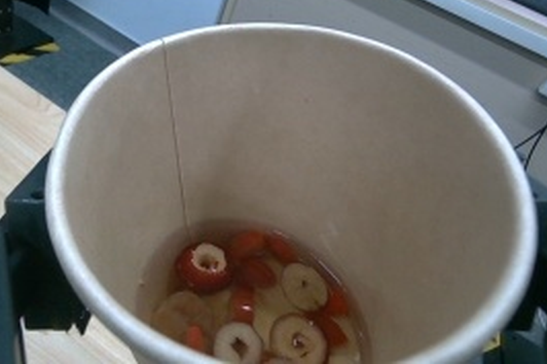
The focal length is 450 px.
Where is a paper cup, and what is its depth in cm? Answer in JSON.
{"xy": [293, 188], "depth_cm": 12.7}
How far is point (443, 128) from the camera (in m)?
0.085
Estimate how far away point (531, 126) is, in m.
1.204
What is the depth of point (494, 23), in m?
1.130
